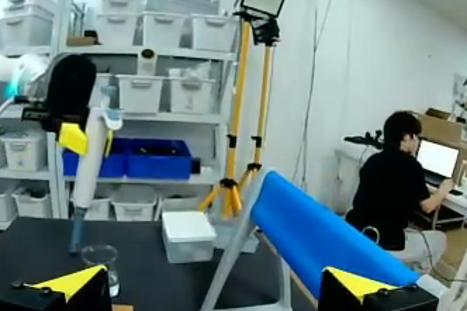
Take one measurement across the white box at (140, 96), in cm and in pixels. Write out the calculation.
Physical size ≈ 22.5 cm
Edges: (140, 76), (140, 113)
Size in the image = 113 - 76 = 37 px
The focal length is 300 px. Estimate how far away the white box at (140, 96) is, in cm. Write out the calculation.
Depth = focal length · physical size / size in the image = 300 · 22.5 / 37 = 182.4 cm
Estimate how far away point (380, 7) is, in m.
2.52
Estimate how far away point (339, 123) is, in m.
2.74
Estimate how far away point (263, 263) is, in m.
0.64
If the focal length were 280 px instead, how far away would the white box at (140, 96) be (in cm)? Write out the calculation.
Depth = focal length · physical size / size in the image = 280 · 22.5 / 37 = 170.3 cm
